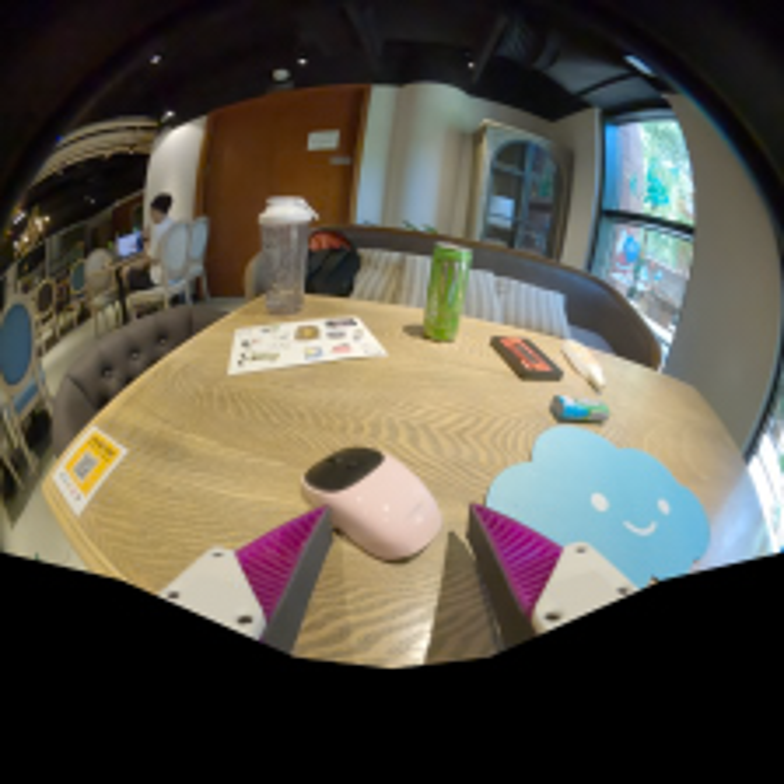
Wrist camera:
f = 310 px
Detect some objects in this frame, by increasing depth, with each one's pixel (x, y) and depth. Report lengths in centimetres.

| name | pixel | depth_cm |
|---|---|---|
| white plastic object | [582, 582] | 6.7 |
| white plastic object | [215, 586] | 7.1 |
| pink computer mouse | [376, 502] | 18.5 |
| blue battery | [561, 407] | 32.9 |
| green can | [449, 267] | 42.1 |
| white plastic object | [281, 208] | 42.6 |
| black and red box | [523, 355] | 44.5 |
| white plastic object | [579, 355] | 47.6 |
| striped cushion | [523, 306] | 119.3 |
| striped cushion | [481, 299] | 119.9 |
| striped cushion | [414, 281] | 122.4 |
| black backpack | [334, 260] | 133.8 |
| striped cushion | [379, 271] | 134.4 |
| white chair | [173, 253] | 184.7 |
| white chair | [201, 229] | 234.4 |

